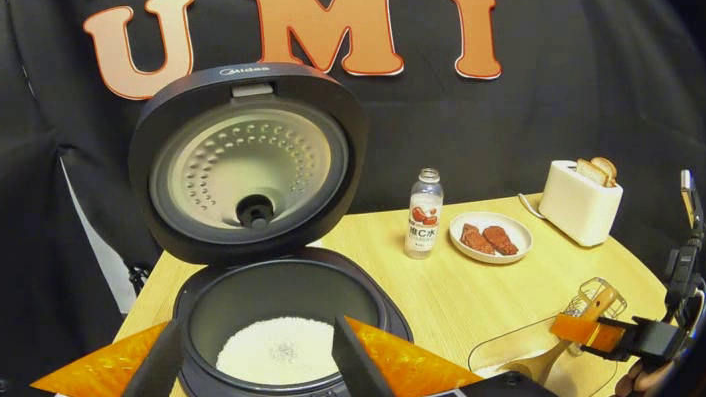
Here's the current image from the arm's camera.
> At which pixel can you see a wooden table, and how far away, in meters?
(457, 298), 0.537 m
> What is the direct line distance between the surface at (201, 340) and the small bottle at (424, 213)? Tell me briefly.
Roughly 0.450 m.
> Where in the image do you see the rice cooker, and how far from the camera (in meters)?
(289, 374), 0.330 m
